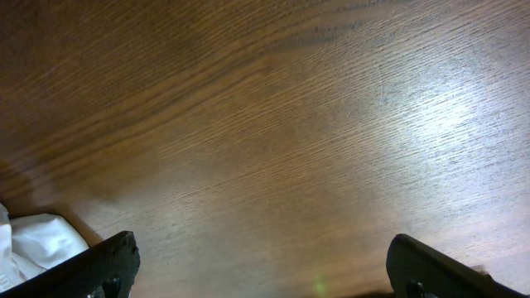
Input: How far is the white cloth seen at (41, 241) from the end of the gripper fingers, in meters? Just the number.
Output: 0.298
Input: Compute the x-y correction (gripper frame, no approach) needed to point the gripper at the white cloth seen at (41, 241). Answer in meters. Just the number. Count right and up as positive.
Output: (-0.230, -0.131)
